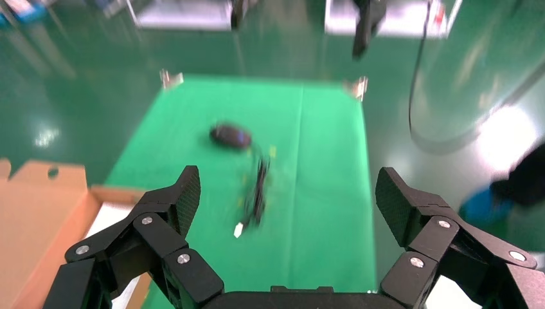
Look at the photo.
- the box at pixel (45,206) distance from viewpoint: 50.1 cm
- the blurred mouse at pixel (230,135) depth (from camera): 62.2 cm
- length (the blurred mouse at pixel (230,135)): 9.7 cm
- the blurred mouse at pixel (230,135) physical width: 5.2 cm
